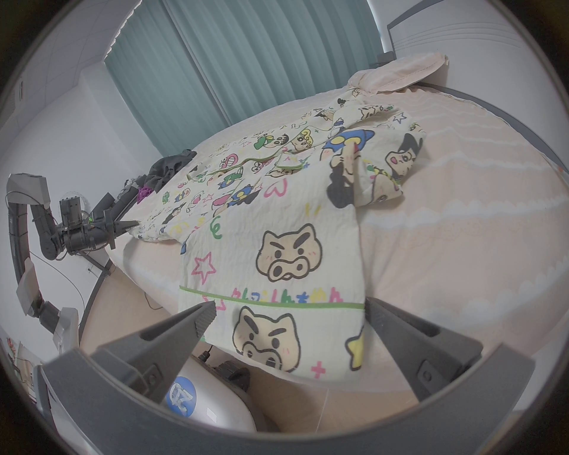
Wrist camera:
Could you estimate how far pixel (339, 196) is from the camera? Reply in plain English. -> Its depth is about 99 millimeters.
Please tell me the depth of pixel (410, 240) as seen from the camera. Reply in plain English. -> Roughly 83 millimeters.
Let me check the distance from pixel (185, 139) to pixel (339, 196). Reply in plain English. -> Straight line: 2465 millimeters.
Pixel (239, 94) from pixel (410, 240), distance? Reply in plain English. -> Estimated: 1907 millimeters.
